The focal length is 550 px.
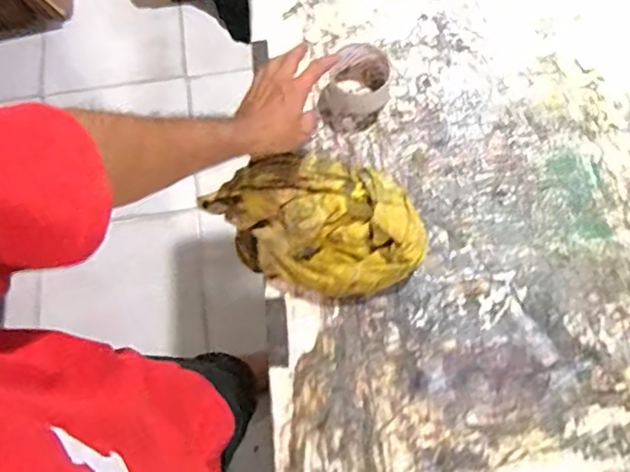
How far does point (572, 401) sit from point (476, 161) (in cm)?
31.3

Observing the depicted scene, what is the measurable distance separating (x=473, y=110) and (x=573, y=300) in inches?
10.99

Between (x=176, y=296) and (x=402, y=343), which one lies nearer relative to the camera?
(x=402, y=343)

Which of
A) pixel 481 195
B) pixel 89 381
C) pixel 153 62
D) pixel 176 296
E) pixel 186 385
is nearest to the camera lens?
pixel 89 381

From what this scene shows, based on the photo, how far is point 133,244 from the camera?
1482 millimetres

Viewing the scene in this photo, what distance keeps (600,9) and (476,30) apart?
0.618ft

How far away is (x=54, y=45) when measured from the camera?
1694 millimetres

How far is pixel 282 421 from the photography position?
66.0 centimetres

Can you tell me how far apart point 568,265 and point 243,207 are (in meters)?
0.413

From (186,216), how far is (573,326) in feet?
3.577

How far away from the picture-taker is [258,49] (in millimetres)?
793

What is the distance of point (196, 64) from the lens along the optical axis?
164.3 cm

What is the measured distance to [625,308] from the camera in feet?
2.162

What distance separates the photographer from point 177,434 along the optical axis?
19.66 inches

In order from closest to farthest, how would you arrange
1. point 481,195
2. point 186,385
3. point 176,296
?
point 186,385 → point 481,195 → point 176,296

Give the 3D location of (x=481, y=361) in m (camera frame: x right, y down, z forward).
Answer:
(0.196, 0.145, 0.651)

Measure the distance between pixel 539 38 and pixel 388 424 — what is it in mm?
566

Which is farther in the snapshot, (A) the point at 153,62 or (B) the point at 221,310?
(A) the point at 153,62

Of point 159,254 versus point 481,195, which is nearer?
point 481,195

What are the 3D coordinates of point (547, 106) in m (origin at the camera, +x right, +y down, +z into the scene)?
(0.324, -0.181, 0.736)

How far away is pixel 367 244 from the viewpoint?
67.8 centimetres

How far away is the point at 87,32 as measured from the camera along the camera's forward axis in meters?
1.695

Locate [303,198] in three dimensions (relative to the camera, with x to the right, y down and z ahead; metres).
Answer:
(-0.013, -0.048, 0.677)
